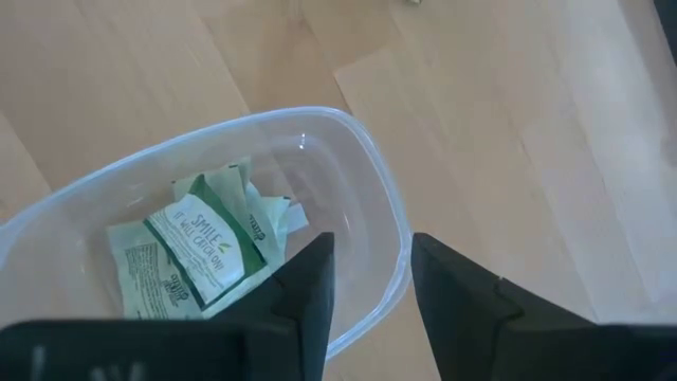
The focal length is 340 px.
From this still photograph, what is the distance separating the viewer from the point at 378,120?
189mm

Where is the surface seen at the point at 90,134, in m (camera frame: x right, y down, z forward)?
(-0.112, -0.025, 0.153)

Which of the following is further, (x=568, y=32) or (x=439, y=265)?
(x=568, y=32)

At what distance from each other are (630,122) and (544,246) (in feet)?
0.364

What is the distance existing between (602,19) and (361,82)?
0.179m

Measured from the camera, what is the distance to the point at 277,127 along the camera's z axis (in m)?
0.175

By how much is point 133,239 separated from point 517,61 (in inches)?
9.32

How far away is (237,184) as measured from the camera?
0.151 metres

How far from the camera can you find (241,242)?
5.82 inches

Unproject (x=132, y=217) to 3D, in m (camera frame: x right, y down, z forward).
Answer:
(-0.096, 0.012, 0.158)

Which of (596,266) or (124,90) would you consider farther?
(596,266)

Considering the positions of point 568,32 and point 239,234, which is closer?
point 239,234

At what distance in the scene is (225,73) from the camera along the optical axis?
0.168m

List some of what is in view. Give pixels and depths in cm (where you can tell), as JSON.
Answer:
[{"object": "clear bin", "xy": [394, 227]}, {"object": "packet", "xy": [202, 249], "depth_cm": 14.6}]

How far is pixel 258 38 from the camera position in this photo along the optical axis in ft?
0.563

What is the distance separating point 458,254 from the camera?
0.083 meters

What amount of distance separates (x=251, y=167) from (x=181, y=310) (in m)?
0.073

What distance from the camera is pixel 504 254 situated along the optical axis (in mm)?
211
